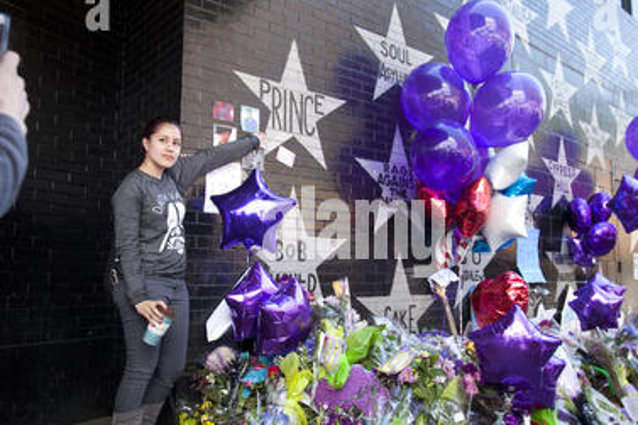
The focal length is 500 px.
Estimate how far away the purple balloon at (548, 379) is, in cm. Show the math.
Opposite edges: (555, 356), (540, 408)
Real span ~ 30.8 cm
Span in the image = sqrt((555 - 540)**2 + (408 - 356)**2) = 54 px
Depth = focal length * real span / span in the image = 500 * 30.8 / 54 = 285.2 cm
